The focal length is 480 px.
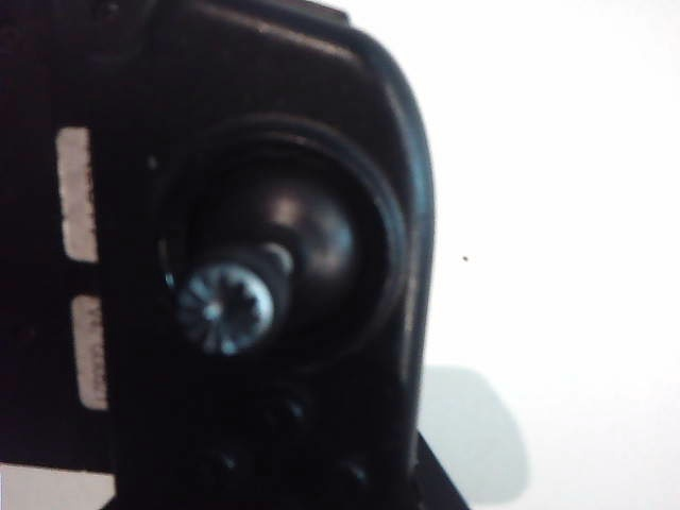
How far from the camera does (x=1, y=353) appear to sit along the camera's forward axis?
8.4 centimetres

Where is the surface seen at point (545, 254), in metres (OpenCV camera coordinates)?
(0.041, 0.000, 0.100)

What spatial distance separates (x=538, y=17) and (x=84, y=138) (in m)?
0.077

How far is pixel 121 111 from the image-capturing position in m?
0.065

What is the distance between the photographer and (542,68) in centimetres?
8.8

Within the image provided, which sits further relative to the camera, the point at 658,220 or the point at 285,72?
the point at 658,220

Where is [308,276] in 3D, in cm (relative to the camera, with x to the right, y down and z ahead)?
(-0.5, 0.3, 6.5)

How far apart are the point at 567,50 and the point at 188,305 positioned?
3.07 inches

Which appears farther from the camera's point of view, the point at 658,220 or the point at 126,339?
the point at 658,220

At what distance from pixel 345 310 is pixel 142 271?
0.029m

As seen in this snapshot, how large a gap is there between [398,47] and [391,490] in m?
0.076

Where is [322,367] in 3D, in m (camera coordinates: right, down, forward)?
(-0.003, 0.016, 0.070)

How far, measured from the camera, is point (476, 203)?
0.320ft

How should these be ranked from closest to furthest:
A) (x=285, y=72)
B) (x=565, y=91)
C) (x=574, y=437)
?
(x=285, y=72) < (x=565, y=91) < (x=574, y=437)

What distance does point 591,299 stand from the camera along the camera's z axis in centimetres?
10.2

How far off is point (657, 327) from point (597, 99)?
50 millimetres

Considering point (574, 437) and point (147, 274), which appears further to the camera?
point (574, 437)

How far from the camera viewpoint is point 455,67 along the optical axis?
0.294ft

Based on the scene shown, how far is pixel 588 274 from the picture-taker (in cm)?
10.0

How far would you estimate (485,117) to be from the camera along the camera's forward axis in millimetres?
92

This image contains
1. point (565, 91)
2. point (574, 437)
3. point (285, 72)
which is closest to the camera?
point (285, 72)

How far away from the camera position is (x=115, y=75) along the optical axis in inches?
2.52
